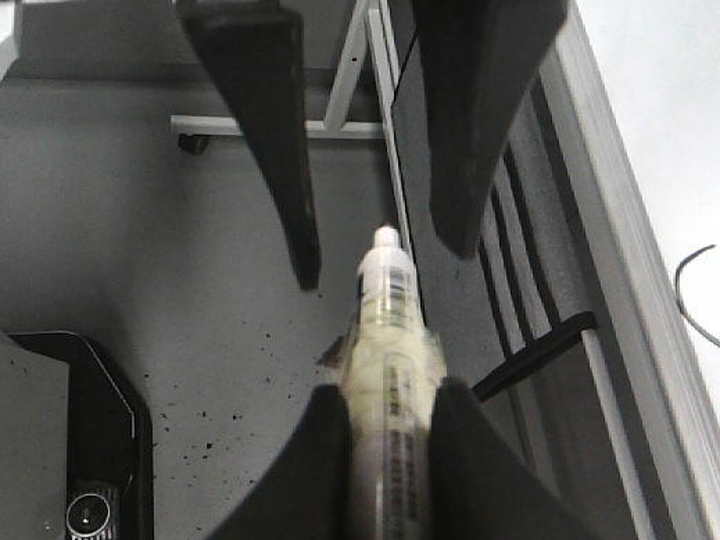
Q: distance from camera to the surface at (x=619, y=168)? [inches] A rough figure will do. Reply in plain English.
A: The estimated depth of the surface at (x=619, y=168) from the camera is 14 in.
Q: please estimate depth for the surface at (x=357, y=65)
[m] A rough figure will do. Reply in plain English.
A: Looking through the camera, the surface at (x=357, y=65) is about 1.08 m away.
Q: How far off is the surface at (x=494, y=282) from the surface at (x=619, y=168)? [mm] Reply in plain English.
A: In the real scene, the surface at (x=619, y=168) and the surface at (x=494, y=282) are separated by 211 mm, point to point.
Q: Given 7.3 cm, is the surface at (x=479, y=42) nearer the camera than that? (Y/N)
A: N
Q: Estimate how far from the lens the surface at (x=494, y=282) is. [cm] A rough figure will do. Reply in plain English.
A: From the viewpoint of this photo, the surface at (x=494, y=282) is 56 cm away.
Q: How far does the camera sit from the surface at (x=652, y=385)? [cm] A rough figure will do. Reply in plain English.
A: The z-distance from the camera to the surface at (x=652, y=385) is 34 cm.
